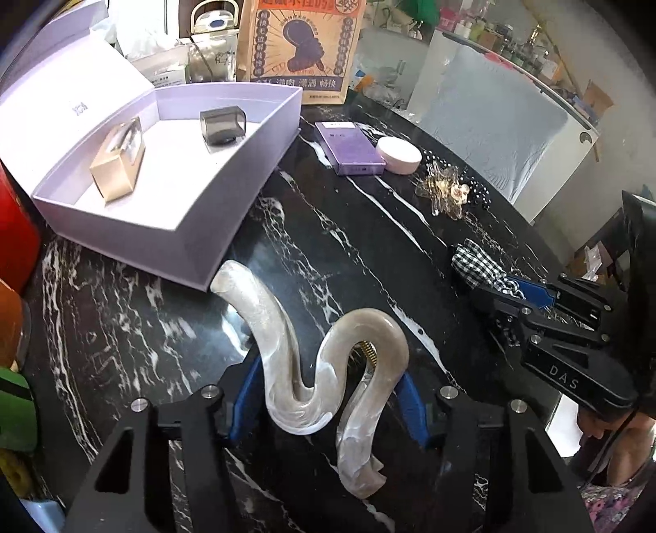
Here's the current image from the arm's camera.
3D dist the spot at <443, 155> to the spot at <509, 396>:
0.307 m.
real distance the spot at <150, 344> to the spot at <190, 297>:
0.042 m.
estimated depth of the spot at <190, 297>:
0.148 m.
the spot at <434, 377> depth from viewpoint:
0.085 m.
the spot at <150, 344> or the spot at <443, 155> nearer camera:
The spot at <150, 344>.
